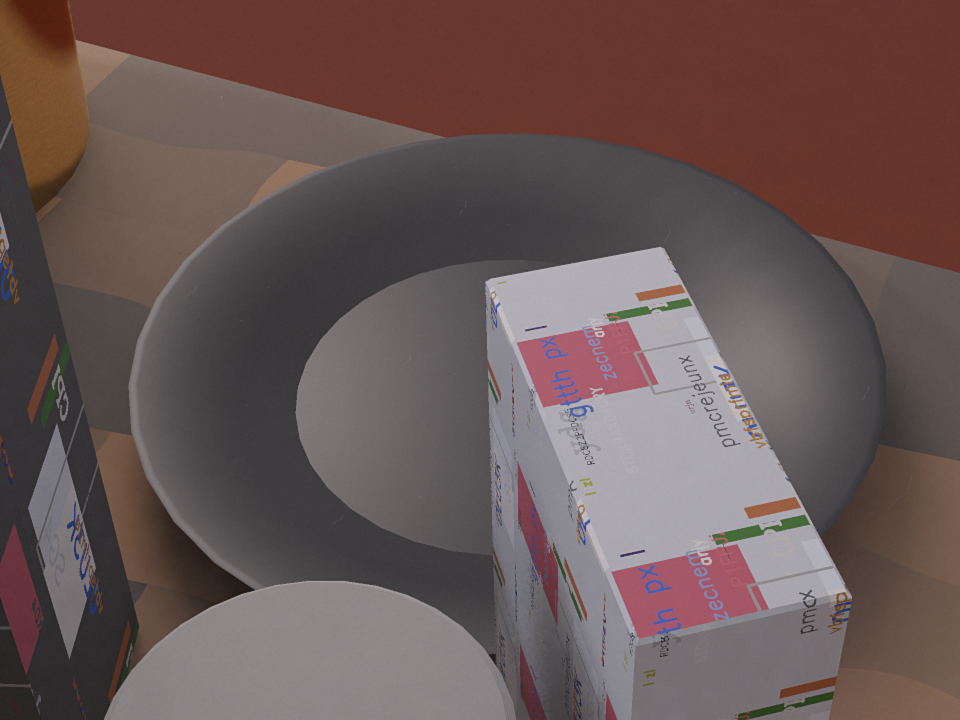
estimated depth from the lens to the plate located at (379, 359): 0.588 m
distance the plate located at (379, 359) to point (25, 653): 0.208 m
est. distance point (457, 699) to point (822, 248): 0.321 m
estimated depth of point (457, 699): 0.316 m
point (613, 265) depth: 0.352 m
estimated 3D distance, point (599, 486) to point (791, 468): 0.237 m
